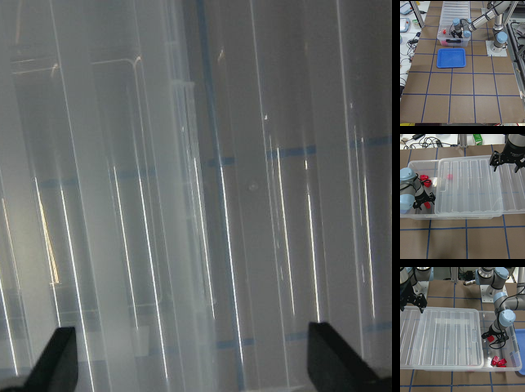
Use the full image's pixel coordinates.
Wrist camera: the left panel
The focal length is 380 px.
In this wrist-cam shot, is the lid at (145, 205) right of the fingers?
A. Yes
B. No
B

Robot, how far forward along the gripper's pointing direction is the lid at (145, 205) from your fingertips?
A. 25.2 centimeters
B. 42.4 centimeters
A

